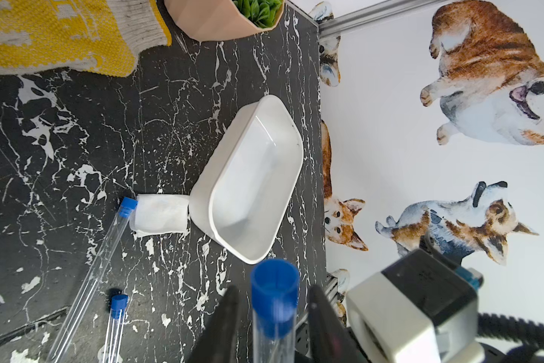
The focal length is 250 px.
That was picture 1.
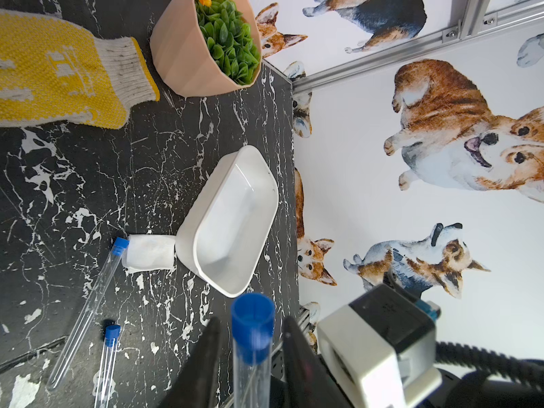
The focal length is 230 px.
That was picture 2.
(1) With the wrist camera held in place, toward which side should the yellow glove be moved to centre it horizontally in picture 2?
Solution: right
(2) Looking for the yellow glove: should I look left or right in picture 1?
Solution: left
